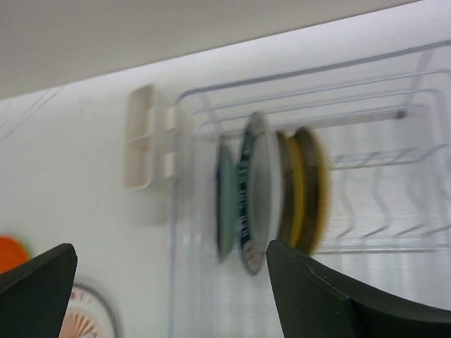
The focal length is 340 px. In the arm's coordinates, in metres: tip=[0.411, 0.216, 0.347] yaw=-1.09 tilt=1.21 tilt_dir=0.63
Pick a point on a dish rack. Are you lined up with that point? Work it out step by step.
Dish rack: at (377, 110)
Spot straight below the gripper: (267, 288)
Offset right in the picture ≈ 0.161 m
Offset up in the picture ≈ 0.220 m
Picture right, in the arm's axes = (cos(yaw), sin(yaw)) = (cos(-1.09), sin(-1.09)) = (0.462, -0.887)
Picture up, in the arm's axes = (-sin(yaw), cos(yaw)) = (0.887, 0.462)
Move = offset right × picture right + offset up × picture up = 0.161 × (0.462, -0.887) + 0.220 × (0.887, 0.462) = (0.270, -0.041) m
Target = tip + move = (0.411, 0.216) + (0.270, -0.041) = (0.681, 0.175) m
Length of the move = √(0.270² + (-0.041)²) = 0.273 m
Lined up (within 0.02 m)? 0.273 ≥ 0.02, so no
